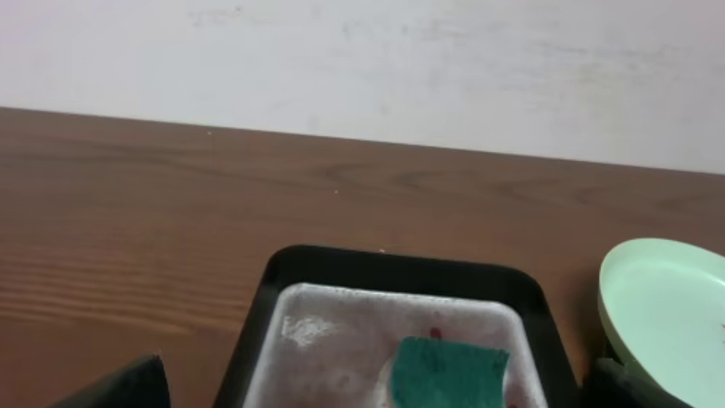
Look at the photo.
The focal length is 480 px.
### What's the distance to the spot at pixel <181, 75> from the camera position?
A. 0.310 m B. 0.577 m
B.

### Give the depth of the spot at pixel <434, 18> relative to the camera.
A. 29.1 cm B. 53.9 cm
B.

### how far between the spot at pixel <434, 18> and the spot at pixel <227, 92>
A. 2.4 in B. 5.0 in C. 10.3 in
C.

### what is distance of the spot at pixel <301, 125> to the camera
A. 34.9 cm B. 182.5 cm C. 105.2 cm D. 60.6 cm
D.

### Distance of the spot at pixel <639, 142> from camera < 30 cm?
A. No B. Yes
A.

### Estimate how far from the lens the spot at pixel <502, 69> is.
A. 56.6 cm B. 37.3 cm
A.

